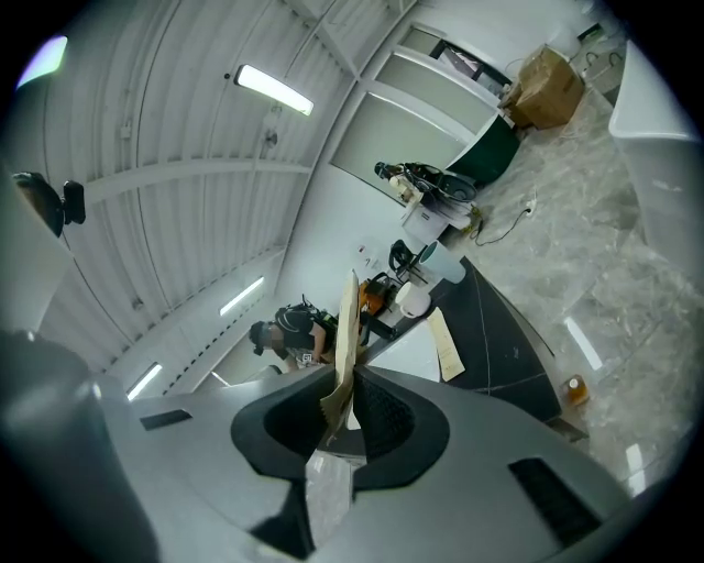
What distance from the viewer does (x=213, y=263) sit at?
2173mm

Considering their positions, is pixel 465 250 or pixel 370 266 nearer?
pixel 465 250

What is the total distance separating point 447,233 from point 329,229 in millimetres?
2330

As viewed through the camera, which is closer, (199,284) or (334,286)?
(199,284)

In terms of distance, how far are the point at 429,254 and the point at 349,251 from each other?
3.20m

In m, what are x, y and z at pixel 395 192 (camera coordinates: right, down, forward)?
(0.855, -1.679, 2.833)

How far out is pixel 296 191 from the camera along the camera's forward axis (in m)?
3.07

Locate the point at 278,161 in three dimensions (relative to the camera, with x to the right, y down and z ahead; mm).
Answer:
(-1107, -1897, 2136)

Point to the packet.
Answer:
(350, 324)

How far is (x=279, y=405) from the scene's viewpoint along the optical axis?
0.07 meters

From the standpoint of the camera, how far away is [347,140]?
2.59 metres

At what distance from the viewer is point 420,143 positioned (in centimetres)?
226.8

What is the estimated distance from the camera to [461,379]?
0.25 meters

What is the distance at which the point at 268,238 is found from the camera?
333.0cm

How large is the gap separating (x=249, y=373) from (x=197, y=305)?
2444mm

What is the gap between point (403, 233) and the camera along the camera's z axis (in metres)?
3.08

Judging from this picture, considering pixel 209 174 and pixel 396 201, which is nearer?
pixel 209 174

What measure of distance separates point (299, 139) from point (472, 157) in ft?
8.57
